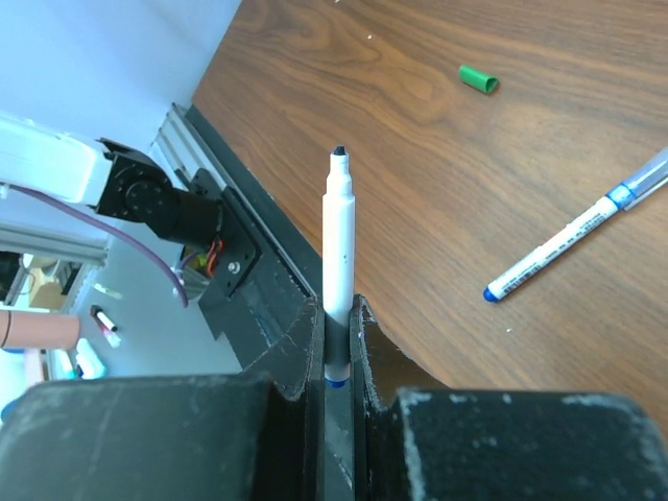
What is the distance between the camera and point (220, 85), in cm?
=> 59.5 cm
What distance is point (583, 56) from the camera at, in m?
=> 0.268 m
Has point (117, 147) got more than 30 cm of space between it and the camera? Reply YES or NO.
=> YES
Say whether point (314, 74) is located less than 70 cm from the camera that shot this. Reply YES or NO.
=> YES
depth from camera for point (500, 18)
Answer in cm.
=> 31.4 cm
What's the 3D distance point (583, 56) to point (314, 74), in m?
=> 0.274 m
